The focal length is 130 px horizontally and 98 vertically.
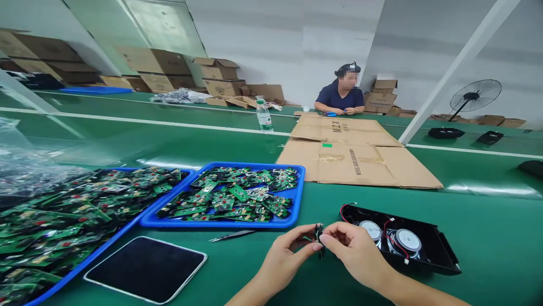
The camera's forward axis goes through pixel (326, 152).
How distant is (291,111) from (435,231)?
132.6cm

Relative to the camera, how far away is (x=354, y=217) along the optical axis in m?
0.349

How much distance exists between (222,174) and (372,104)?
306.2cm

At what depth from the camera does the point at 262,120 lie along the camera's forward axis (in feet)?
2.334

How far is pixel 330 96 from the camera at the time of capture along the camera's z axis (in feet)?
4.486

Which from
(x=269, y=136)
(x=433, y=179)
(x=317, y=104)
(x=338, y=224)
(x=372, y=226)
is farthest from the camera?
(x=317, y=104)

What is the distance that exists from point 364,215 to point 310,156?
1.148 feet

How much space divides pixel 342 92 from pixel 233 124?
4.166 feet

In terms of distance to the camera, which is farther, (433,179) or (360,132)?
(360,132)

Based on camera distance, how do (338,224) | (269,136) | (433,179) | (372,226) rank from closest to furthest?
(338,224), (372,226), (433,179), (269,136)

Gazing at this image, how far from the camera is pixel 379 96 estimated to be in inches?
102.70

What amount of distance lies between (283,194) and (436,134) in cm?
125.1

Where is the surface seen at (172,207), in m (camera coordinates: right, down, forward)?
(-0.390, 0.184, 0.341)

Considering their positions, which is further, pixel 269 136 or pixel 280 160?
pixel 269 136

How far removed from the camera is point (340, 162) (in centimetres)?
57.3

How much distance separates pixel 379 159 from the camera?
631 millimetres

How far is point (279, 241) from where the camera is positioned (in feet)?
0.689

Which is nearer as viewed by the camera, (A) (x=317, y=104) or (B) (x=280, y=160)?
(B) (x=280, y=160)

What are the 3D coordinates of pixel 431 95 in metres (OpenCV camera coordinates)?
(0.472, -0.338, 0.600)

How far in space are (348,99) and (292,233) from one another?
1.597 metres

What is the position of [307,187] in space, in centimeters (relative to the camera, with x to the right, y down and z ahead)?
(-6.4, 15.2, 44.8)

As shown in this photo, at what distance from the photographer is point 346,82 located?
1.280 metres

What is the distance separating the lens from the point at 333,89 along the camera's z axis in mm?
1353
